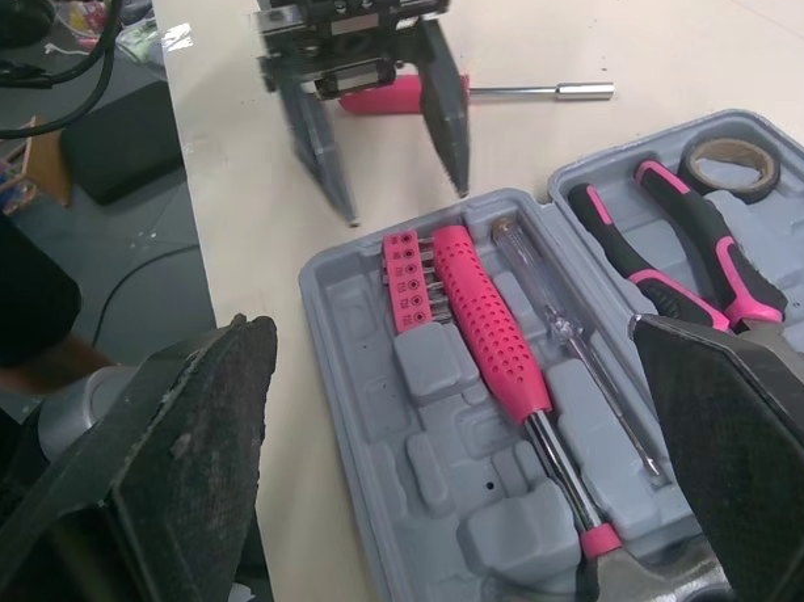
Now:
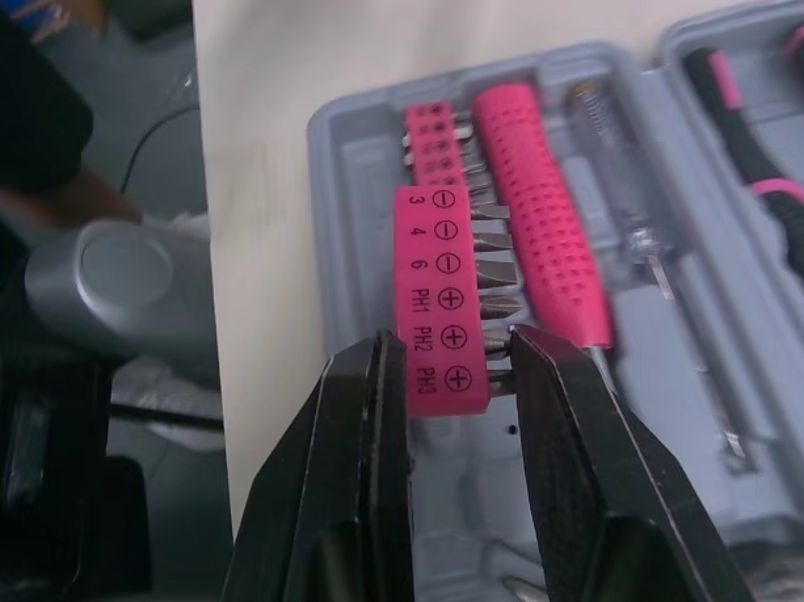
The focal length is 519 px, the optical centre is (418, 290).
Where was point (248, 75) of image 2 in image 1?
[242, 240]
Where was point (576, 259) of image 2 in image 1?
[515, 348]
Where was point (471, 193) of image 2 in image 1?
[433, 307]
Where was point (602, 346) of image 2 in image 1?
[544, 410]
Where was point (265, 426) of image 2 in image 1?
[294, 520]
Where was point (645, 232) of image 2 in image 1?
[563, 321]
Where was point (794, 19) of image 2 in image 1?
[638, 156]
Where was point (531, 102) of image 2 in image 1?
[465, 237]
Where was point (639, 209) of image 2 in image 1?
[555, 305]
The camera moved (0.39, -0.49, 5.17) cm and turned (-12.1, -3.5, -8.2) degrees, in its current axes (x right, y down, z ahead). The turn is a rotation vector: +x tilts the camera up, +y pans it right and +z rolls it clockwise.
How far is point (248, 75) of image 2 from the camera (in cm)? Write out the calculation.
Same point in image 1: (242, 240)
Lens distortion: small
Corrected for the turn = (242, 240) rotated by (12.1, 3.5, 8.2) degrees = (286, 104)
Parallax in x = 286 - 248 = 38 px
Pixels from centre = 286 - 418 = -132 px
Depth = (focal length * move right - pixels from centre * move ahead) / parallax = (519 * 0.39 - (-132) * 5.17) / 38 = (202.41 - (-682.44)) / 38 = 884.85 / 38 = 23.3 cm
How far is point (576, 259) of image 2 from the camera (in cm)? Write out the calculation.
Same point in image 1: (515, 348)
Lens distortion: small
Corrected for the turn = (515, 348) rotated by (12.1, 3.5, 8.2) degrees = (546, 254)
Parallax in x = 546 - 576 = -30 px
Pixels from centre = 546 - 418 = 128 px
Depth = (focal length * move right - pixels from centre * move ahead) / parallax = (519 * 0.39 - 128 * 5.17) / (-30) = (202.41 - 661.76) / (-30) = -459.35 / (-30) = 15.3 cm
